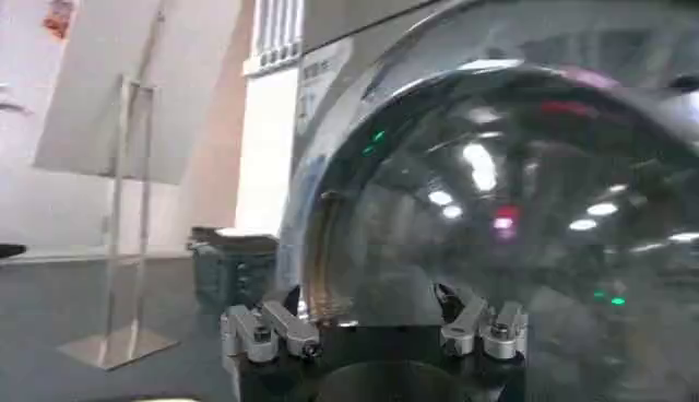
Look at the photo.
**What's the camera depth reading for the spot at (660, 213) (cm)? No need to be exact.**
Looks like 22cm.

